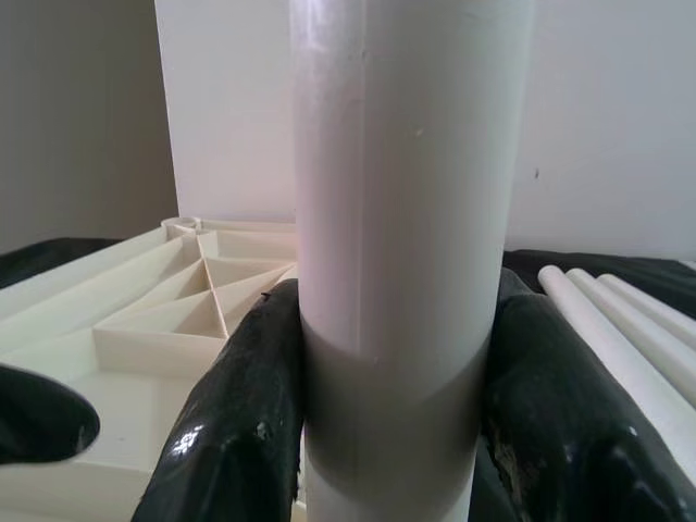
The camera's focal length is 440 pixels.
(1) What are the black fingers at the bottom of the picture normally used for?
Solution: Gripping and holding objects
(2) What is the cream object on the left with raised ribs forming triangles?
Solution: It is a ribbed plastic panel with a round socket at its corner.
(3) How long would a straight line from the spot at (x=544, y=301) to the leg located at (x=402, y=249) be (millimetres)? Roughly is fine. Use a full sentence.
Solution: The direct distance between the spot at (x=544, y=301) and the leg located at (x=402, y=249) works out to 28 mm.
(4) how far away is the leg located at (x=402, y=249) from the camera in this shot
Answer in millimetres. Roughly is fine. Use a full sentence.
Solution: The camera sees the leg located at (x=402, y=249) at a depth of 60 mm.
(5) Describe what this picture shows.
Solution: A black gripper holds a smooth white cylinder upright, with a ribbed cream plastic panel on the left and more white rods lying on a dark surface on the right.
